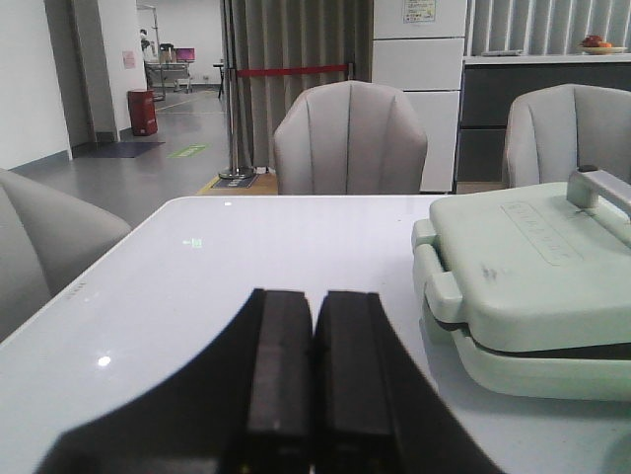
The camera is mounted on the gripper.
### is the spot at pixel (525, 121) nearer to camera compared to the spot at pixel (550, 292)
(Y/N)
N

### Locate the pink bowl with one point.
I don't see a pink bowl.

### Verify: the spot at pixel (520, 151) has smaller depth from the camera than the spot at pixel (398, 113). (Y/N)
Y

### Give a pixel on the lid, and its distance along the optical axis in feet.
(532, 268), 1.2 feet

